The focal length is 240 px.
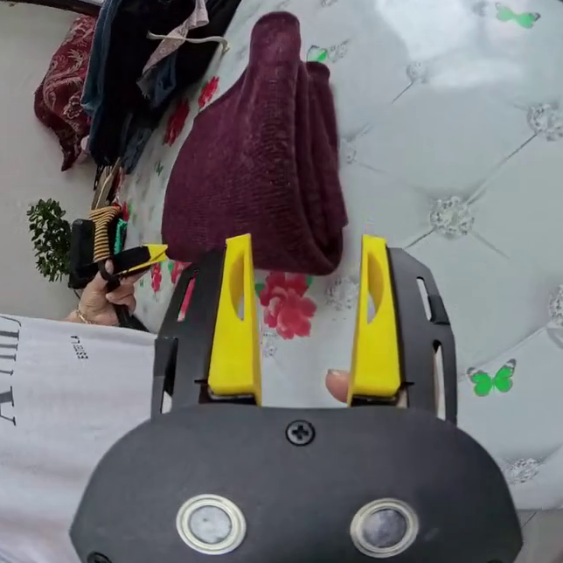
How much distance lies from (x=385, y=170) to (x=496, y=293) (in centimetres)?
14.3

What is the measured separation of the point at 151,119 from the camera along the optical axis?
63.6cm

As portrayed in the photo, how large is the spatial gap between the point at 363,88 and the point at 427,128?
0.293ft

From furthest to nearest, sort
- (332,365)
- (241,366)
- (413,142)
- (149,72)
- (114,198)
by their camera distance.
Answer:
(114,198) → (149,72) → (332,365) → (413,142) → (241,366)

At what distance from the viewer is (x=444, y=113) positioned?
0.149 m

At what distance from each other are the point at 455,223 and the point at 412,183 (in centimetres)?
5.1

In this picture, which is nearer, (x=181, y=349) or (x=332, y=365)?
(x=181, y=349)

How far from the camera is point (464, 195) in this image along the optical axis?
0.152 meters

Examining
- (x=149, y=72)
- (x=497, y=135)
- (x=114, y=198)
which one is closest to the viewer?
(x=497, y=135)

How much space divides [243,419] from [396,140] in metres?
0.236

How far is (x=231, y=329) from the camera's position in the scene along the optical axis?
79 millimetres

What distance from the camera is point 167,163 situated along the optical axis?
0.563 metres

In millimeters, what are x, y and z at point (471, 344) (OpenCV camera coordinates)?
(149, 56, 157)

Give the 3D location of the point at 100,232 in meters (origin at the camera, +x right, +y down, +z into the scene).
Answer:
(-0.707, -0.162, 0.794)

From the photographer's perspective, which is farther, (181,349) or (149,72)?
(149,72)

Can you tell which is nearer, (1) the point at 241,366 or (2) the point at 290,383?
(1) the point at 241,366

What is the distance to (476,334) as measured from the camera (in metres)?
0.154

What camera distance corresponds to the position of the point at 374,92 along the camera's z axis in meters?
0.189

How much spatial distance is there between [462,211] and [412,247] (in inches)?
2.03

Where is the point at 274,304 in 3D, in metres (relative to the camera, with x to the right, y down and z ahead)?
(-0.008, 0.028, 0.297)

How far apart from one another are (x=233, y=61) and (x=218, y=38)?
0.102 m

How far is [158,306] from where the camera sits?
1.935ft

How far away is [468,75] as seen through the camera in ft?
0.408
